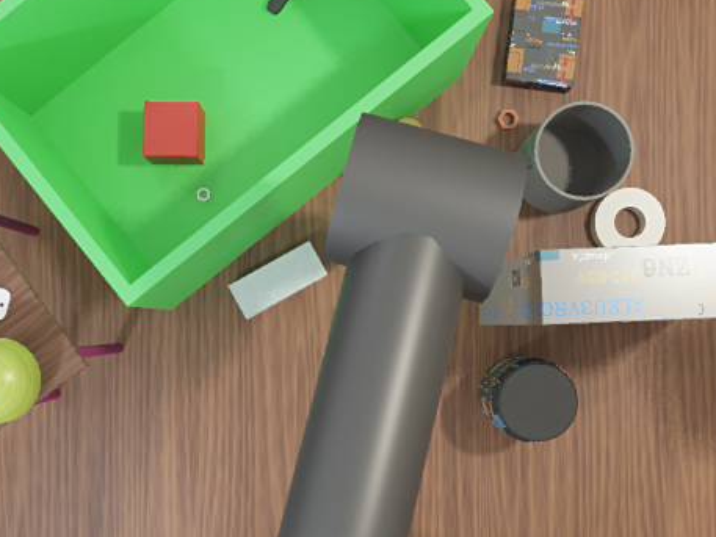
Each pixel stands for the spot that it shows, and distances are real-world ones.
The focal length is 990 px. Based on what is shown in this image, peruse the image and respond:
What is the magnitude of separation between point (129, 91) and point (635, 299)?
569mm

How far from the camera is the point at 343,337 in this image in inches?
23.28

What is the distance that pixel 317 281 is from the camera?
102.0 cm

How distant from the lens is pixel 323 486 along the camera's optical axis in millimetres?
559

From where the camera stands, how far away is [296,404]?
3.322ft

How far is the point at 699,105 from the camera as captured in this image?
1041mm

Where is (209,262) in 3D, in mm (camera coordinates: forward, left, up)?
(907, 137, 6)

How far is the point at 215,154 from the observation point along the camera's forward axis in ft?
3.353

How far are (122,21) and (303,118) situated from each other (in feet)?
0.665

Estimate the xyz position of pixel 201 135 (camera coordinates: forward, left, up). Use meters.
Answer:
(0.991, 0.157, 0.133)

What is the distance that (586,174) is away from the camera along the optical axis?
3.378ft

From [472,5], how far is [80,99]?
17.04 inches

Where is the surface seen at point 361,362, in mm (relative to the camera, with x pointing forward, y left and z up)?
(578, -2, -55)

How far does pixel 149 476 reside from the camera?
100.4 centimetres

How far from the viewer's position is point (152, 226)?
1.016 m
